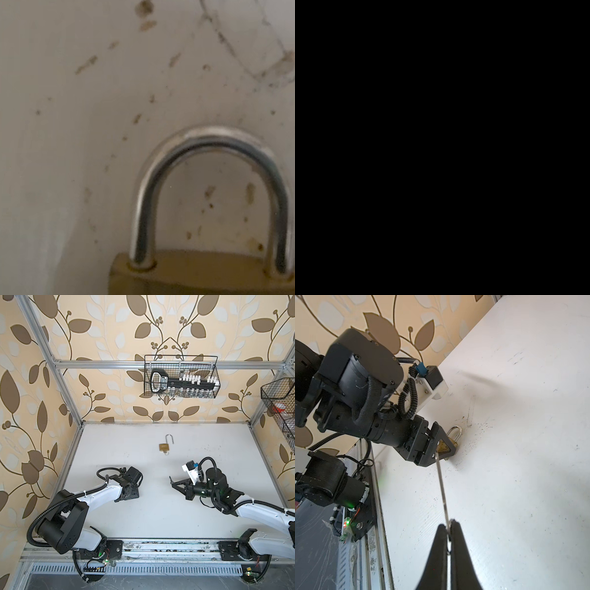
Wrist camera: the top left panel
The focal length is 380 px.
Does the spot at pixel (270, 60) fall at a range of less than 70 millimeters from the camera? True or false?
False.
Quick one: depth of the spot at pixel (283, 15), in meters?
0.087 meters.
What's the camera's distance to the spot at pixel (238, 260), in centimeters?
9.8 centimeters.
